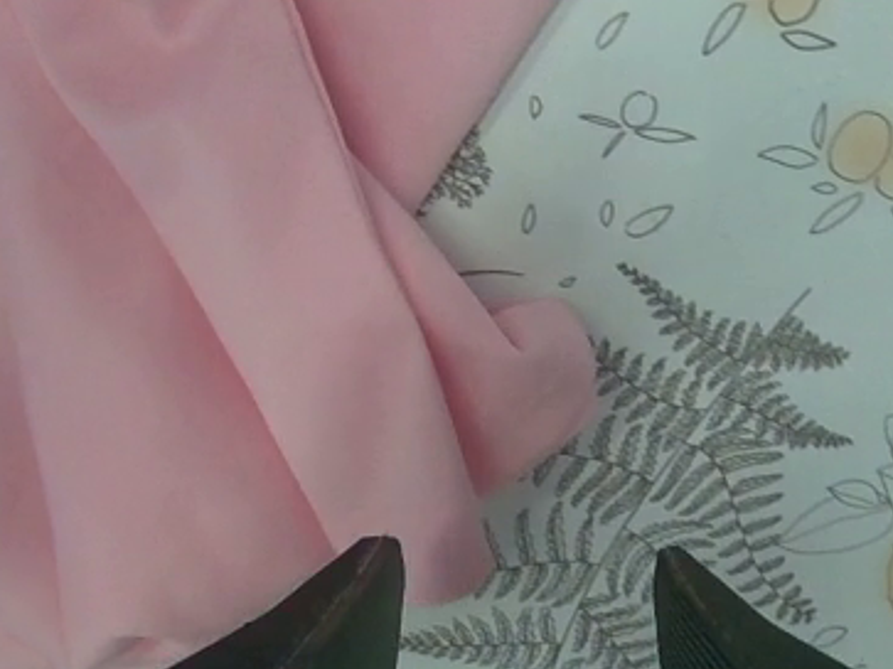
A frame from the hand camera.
From the jaws, how far left or right is the pink cloth @ 119,348 in centimeters? Left 7.8 centimeters
how much further does the gripper need to advance to be level with the pink cloth @ 119,348
I need it in centimeters. 5.0 centimeters
